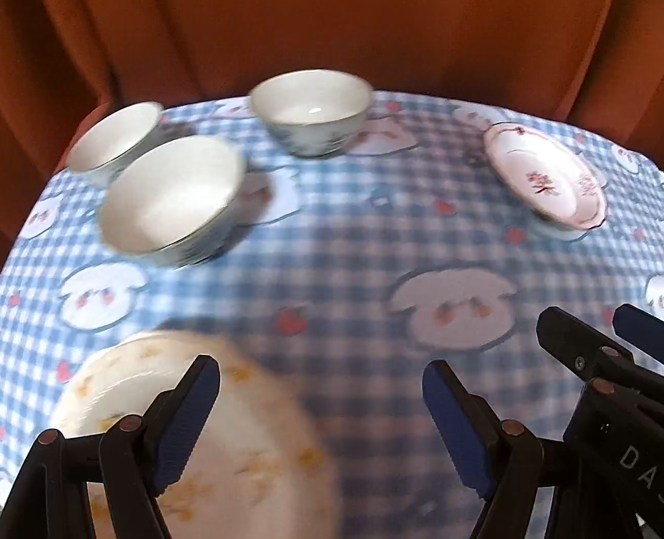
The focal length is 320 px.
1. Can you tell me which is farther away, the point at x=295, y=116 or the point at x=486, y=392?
the point at x=295, y=116
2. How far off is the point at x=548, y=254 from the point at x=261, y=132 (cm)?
roughly 35.6 cm
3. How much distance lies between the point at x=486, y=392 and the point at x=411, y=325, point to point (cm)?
roughly 8.0 cm
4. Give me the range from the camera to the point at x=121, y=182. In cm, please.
roughly 22.2 cm
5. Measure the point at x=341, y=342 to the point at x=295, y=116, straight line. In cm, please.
roughly 25.3 cm
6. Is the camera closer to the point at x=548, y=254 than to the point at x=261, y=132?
yes
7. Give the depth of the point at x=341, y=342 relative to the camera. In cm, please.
roughly 22.6 cm
